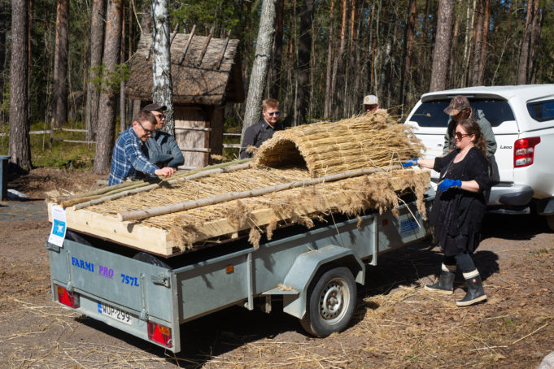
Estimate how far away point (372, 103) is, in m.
7.996
